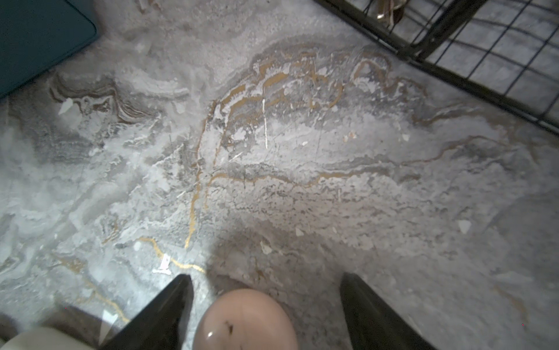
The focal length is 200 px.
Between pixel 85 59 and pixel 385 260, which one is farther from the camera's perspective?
pixel 85 59

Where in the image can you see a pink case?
[244, 321]

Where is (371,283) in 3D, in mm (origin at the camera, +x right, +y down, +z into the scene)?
(51, 51, 96)

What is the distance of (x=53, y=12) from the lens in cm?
11.2

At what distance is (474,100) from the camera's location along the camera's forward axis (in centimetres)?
9.5

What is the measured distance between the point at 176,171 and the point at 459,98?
155mm

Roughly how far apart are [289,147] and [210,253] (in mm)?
70

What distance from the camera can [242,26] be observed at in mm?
118

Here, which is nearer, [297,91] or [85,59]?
[297,91]

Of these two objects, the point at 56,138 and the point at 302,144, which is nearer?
the point at 302,144

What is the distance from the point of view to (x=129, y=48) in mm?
129

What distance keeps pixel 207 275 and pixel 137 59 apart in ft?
0.436

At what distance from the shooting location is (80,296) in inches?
4.69

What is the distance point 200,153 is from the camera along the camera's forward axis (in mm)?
115

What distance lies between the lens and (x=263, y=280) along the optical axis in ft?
0.339

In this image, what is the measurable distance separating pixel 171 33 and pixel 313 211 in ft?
0.442

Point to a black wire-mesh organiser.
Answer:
(484, 45)

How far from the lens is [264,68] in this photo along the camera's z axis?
11.3 centimetres

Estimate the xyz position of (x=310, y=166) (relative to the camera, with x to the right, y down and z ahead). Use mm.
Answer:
(23, -3, 105)
